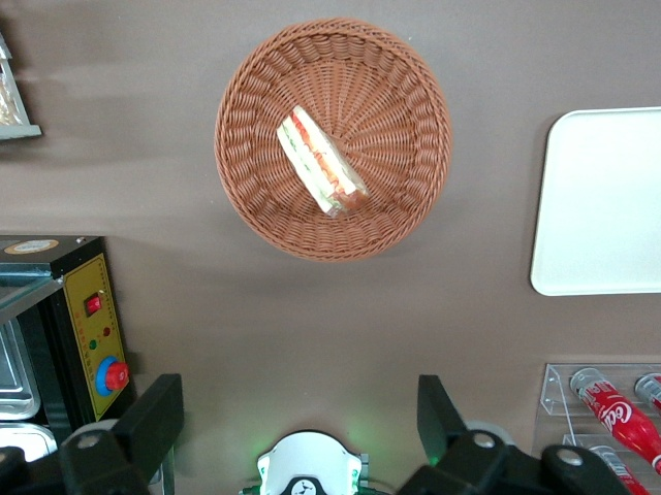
Next target the reddish-brown wicker basket seen at (370, 92): what gripper-frame move gets the fingertips there in centimetres?
Answer:
right: 6.2; up: 19.8; forward: 38.8
